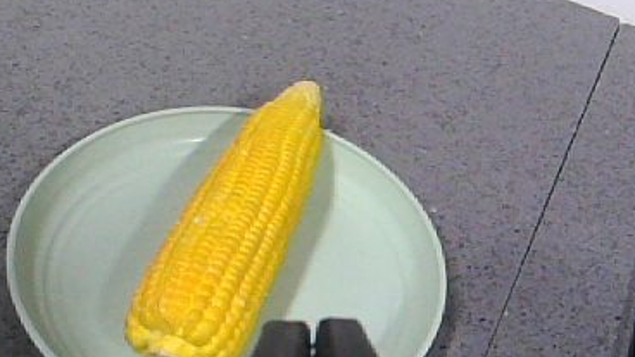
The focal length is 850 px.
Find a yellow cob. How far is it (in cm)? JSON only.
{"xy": [206, 283], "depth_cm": 34.0}
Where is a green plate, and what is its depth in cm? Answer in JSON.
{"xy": [99, 209], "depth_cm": 40.8}
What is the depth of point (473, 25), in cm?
61.6
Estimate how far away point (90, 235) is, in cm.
39.6
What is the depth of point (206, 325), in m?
0.330
